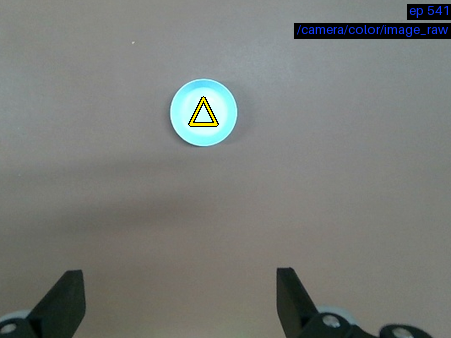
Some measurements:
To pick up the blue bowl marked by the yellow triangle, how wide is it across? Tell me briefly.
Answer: About 12.4 centimetres across.
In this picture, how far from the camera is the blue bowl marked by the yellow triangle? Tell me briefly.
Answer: The depth is 61.6 centimetres.
